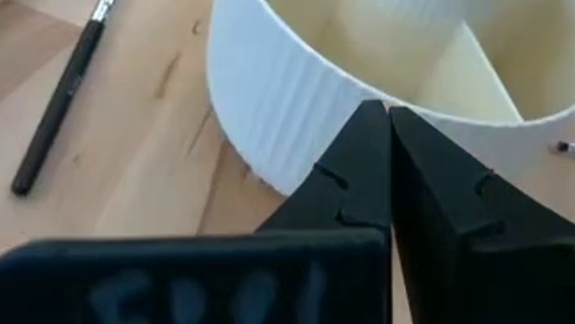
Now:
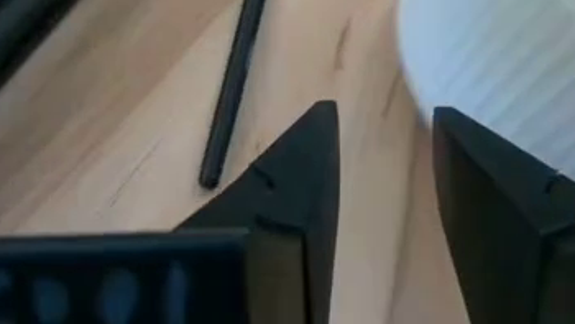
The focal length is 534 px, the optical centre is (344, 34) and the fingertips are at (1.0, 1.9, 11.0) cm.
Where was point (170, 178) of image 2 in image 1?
out of view
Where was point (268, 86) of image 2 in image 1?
[91, 111]
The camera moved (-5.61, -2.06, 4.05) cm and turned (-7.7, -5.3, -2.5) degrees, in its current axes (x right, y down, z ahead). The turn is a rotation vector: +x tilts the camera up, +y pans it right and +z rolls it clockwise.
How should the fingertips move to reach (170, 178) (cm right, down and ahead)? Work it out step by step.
Match in image 1: out of view, so can't triangulate
Depth by eye ≈ 15.9 cm
Right of the camera = (x - centre x) × depth / focal length = (170 - 344) × 15.9 / 534 = -5.2 cm
Down from the camera = (y - centre y) × depth / focal length = (178 - 34) × 15.9 / 534 = 4.3 cm
Offset = (right, down, depth) - fingertips = (-5.2, 4.3, 15.9) - (1.0, 1.9, 11.0) = (-6.2, 2.4, 4.9) cm
Would closing now pinch that exact spot? no
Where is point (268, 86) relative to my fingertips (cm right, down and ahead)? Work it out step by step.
Match in image 1: (91, 111)
Lens distortion: small
Corrected for the turn = (91, 111) rotated by (7.7, 5.3, 2.5) degrees = (150, 28)
Shift in x = 150 - 268 = -118 px
Pixels from centre = 150 - 344 = -194 px
Depth = (focal length × move right - pixels from centre × move ahead) / shift = (534 × (-5.61) - (-194) × 4.05) / (-118) = (-2995.74 - (-785.7)) / (-118) = -2210.04 / (-118) = 18.7 cm
Right of the camera = (x - centre x) × depth / focal length = (268 - 344) × 18.7 / 534 = -2.7 cm
Down from the camera = (y - centre y) × depth / focal length = (86 - 34) × 18.7 / 534 = 1.8 cm
Offset = (right, down, depth) - fingertips = (-2.7, 1.8, 18.7) - (1.0, 1.9, 11.0) = (-3.7, -0.1, 7.7) cm
Would closing now pinch that exact spot? no
